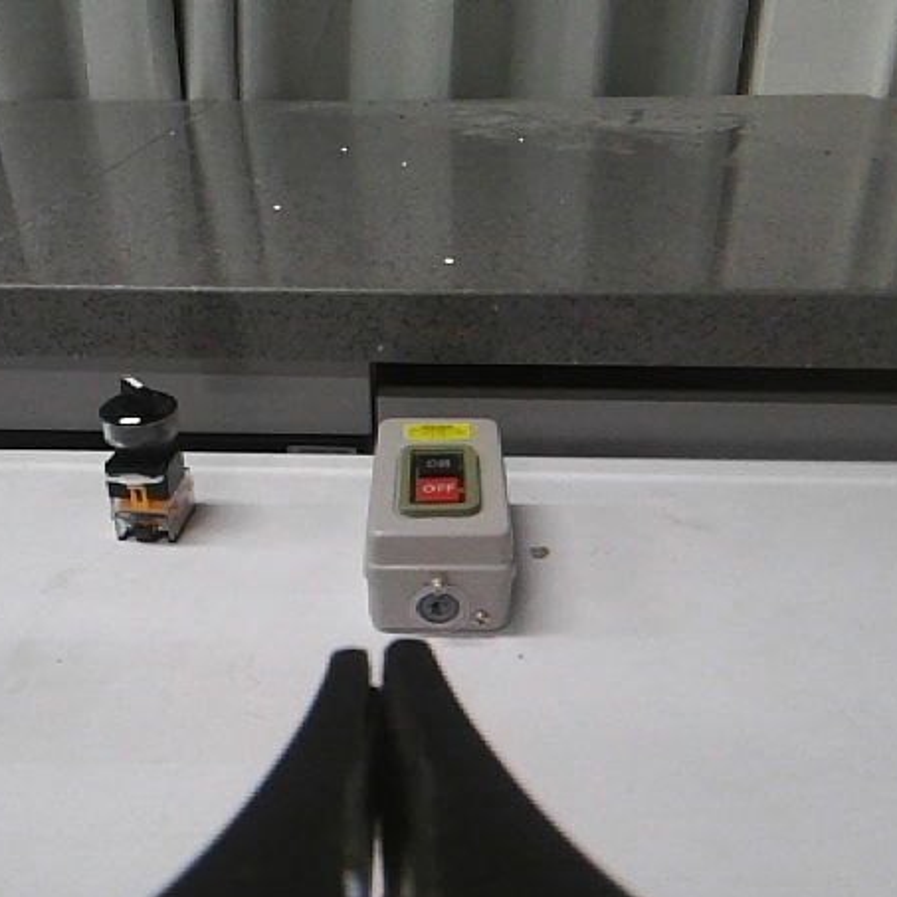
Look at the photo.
**To pick up the grey switch box at pixel (438,565), how wide is it across, in cm? No need to be exact. Answer in JSON.**
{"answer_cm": 5}

**What distance separates the grey switch box at pixel (438,565) from the camera, in cm? No need to be exact. Answer in JSON.**
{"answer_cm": 37}

